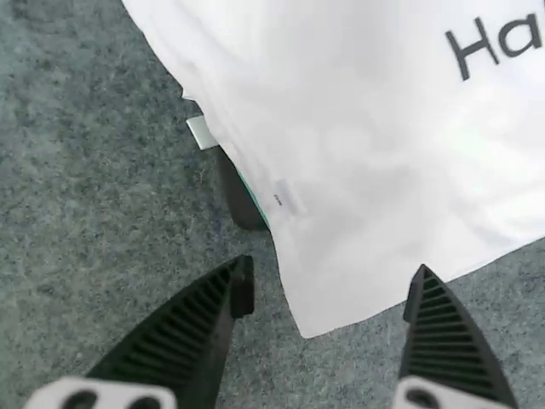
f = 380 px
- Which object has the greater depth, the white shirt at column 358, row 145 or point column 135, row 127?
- Point column 135, row 127.
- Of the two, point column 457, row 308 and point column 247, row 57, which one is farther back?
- Point column 247, row 57.
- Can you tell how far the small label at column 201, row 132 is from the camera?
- 6.0 in.
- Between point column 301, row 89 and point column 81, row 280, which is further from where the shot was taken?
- Point column 81, row 280.
